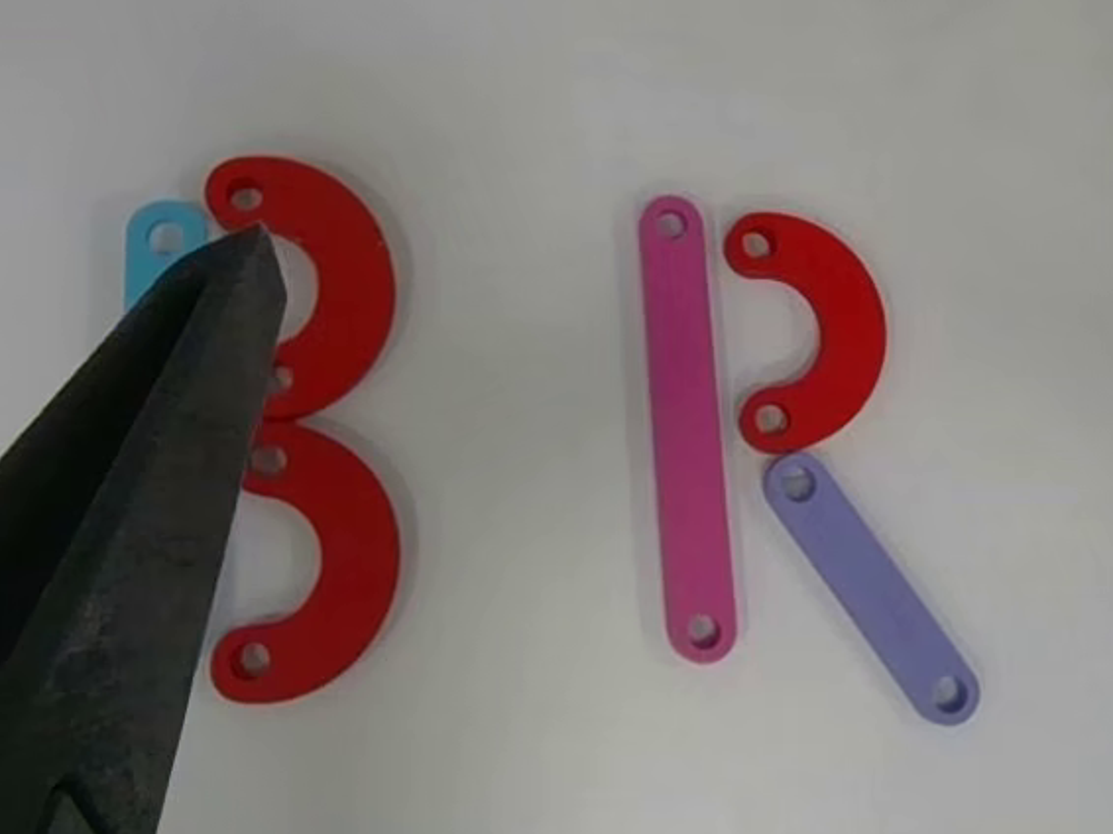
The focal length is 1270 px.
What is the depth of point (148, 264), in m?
0.33
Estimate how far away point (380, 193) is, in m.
0.36
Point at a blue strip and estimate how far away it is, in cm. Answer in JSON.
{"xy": [172, 219], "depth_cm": 33.8}
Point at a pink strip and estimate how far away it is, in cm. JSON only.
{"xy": [687, 421], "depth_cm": 35.2}
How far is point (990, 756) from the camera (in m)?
0.35
